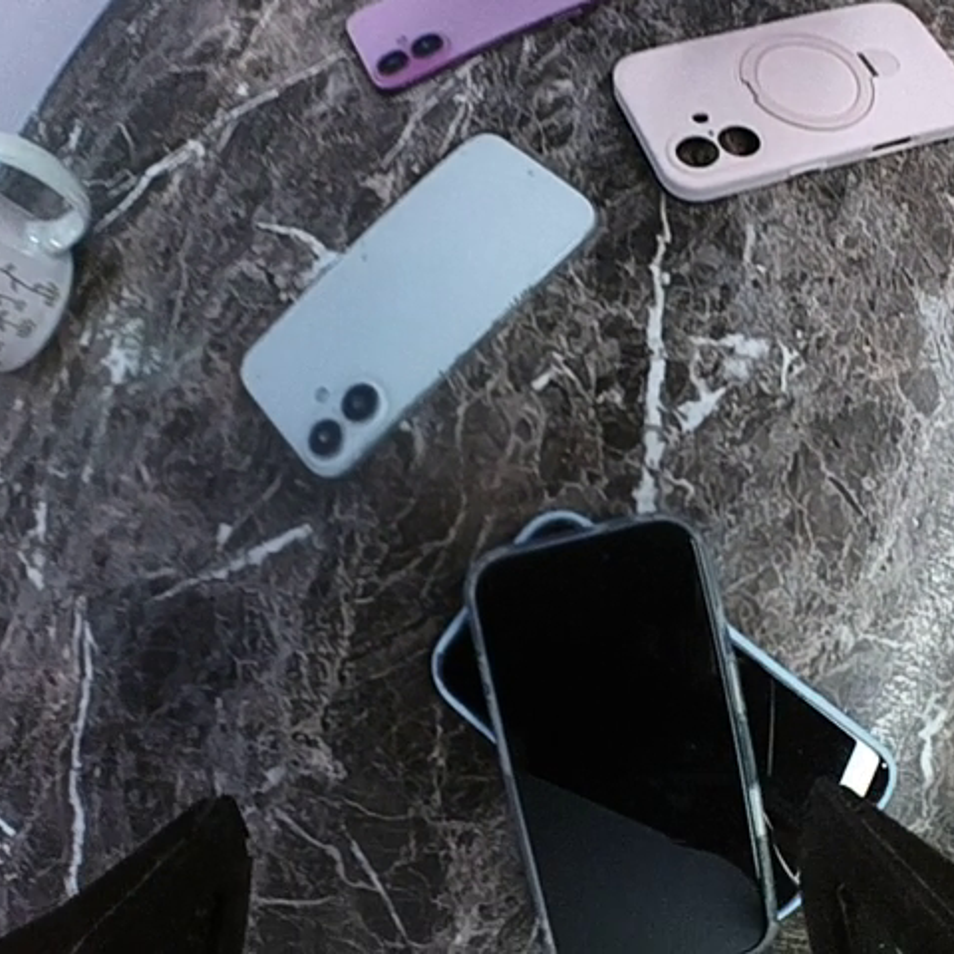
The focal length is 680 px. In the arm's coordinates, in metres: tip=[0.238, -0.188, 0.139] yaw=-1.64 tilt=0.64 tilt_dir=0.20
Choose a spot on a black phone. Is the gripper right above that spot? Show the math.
Black phone: pixel (617, 736)
Where the gripper would land: (593, 726)
Offset right in the image ≈ 0.007 m
Offset up in the image ≈ -0.004 m
Image right, in the arm's axes = (cos(yaw), sin(yaw)) = (cos(-1.64), sin(-1.64)) = (-0.069, -0.998)
Image up, in the arm's axes = (-sin(yaw), cos(yaw)) = (0.998, -0.069)
Move = offset right × image right + offset up × image up = 0.007 × (-0.069, -0.998) + (-0.004) × (0.998, -0.069) = (-0.004, -0.007) m
Target = tip + move = (0.238, -0.188) + (-0.004, -0.007) = (0.234, -0.195) m
Length of the move = √((-0.004)² + (-0.007)²) = 0.008 m
Lined up (within 0.02 m)? 0.008 < 0.02, so yes
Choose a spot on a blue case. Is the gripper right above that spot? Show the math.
Blue case: pixel (811, 738)
Where the gripper would land: (593, 726)
Offset right in the image ≈ 0.069 m
Offset up in the image ≈ -0.009 m
Image right, in the arm's axes = (cos(yaw), sin(yaw)) = (cos(-1.64), sin(-1.64)) = (-0.069, -0.998)
Image up, in the arm's axes = (-sin(yaw), cos(yaw)) = (0.998, -0.069)
Move = offset right × image right + offset up × image up = 0.069 × (-0.069, -0.998) + (-0.009) × (0.998, -0.069) = (-0.014, -0.068) m
Target = tip + move = (0.238, -0.188) + (-0.014, -0.068) = (0.224, -0.256) m
Length of the move = √((-0.014)² + (-0.068)²) = 0.069 m
Lined up (within 0.02 m)? 0.069 ≥ 0.02, so no
